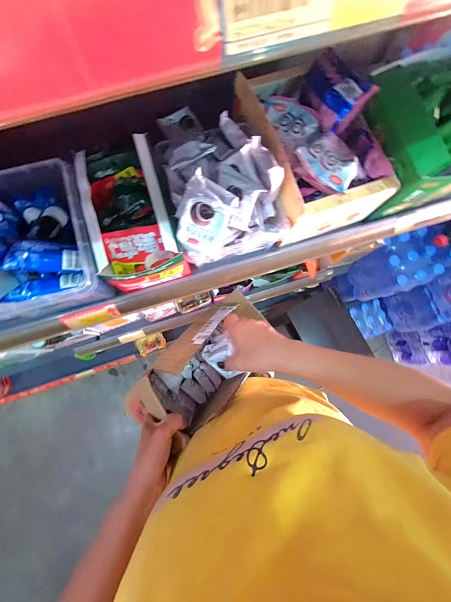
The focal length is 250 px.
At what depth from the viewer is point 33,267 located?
32.0 cm

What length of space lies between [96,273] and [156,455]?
253mm

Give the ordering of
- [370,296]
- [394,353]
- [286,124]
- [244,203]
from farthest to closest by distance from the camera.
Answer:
[394,353]
[370,296]
[286,124]
[244,203]

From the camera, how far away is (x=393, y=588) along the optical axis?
13.6 centimetres

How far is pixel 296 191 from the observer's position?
34.2 cm

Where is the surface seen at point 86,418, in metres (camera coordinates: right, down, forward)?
(-0.759, 0.639, 1.347)

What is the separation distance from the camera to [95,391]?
1.33 metres

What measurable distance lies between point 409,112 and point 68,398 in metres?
1.64

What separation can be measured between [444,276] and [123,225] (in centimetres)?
105.9

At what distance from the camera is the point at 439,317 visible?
38.12 inches

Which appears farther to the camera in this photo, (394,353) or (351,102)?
(394,353)

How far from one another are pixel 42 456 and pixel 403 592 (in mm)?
1678

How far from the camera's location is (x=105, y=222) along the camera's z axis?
37.2 centimetres

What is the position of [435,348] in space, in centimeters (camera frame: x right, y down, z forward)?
(93.4, 21.0, 110.1)

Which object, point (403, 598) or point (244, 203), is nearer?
point (403, 598)

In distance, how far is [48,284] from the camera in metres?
0.34

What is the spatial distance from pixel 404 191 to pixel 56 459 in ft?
5.87

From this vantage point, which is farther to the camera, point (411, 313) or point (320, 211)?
point (411, 313)

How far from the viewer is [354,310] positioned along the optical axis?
116.1 cm

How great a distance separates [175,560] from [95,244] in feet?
1.07

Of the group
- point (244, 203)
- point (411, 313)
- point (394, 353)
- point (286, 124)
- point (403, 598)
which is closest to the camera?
point (403, 598)

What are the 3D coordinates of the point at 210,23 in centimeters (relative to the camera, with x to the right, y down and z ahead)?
(-0.6, -9.9, 8.9)

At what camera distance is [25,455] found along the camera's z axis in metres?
1.27
